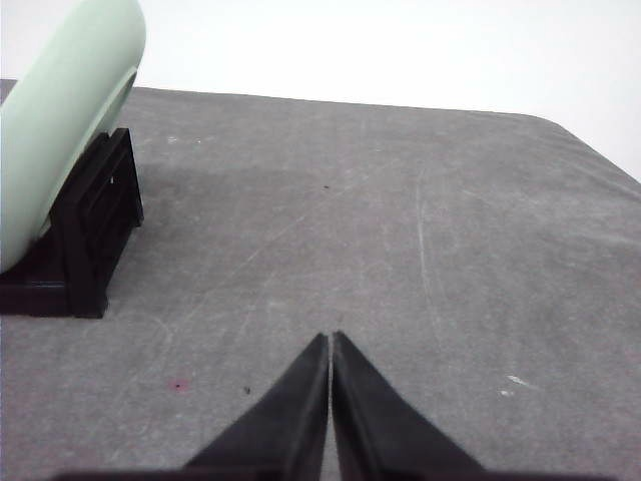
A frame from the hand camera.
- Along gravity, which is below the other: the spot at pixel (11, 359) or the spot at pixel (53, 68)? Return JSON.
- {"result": "spot at pixel (11, 359)"}
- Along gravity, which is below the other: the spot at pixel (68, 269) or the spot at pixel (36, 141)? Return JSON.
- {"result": "spot at pixel (68, 269)"}
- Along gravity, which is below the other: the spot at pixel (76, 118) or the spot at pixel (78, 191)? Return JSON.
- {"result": "spot at pixel (78, 191)"}
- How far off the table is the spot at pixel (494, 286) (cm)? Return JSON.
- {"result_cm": 0.0}
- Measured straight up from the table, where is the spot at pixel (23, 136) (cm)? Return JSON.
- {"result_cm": 12.5}
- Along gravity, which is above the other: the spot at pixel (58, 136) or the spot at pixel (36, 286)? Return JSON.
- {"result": "spot at pixel (58, 136)"}
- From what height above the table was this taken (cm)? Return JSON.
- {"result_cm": 20.7}
